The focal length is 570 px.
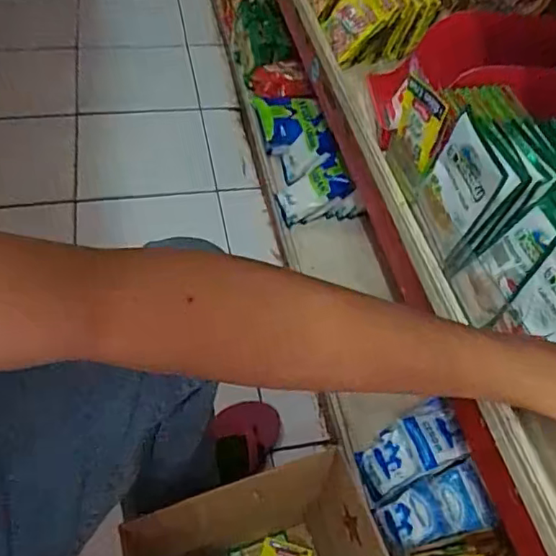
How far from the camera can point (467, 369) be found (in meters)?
0.304

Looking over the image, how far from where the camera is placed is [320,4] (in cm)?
79.9

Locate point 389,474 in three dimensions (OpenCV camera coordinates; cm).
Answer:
(15.4, 27.0, 78.6)

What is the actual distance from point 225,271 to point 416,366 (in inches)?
4.65

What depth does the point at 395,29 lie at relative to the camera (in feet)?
2.340

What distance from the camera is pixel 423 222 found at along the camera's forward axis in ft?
1.784

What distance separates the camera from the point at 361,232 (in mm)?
1161

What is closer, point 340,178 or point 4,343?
point 4,343

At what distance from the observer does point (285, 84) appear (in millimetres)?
1287

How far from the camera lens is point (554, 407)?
0.303 metres

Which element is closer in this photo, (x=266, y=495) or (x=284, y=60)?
(x=266, y=495)

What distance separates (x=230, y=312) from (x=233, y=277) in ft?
0.070

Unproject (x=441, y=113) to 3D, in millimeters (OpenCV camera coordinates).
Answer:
(144, -145, 506)

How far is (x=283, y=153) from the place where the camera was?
3.999 ft

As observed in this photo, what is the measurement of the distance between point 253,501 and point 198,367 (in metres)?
0.355

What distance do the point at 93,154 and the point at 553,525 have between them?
1.337m

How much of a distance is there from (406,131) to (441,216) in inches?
3.98

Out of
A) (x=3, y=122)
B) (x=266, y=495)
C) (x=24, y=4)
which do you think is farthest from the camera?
(x=24, y=4)

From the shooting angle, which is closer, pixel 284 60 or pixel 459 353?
pixel 459 353

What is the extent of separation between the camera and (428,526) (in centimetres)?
72.8

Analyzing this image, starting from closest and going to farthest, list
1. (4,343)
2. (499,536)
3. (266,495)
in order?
1. (4,343)
2. (266,495)
3. (499,536)

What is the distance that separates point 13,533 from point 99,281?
0.240 meters

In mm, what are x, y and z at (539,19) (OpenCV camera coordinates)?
(298, -294, 650)
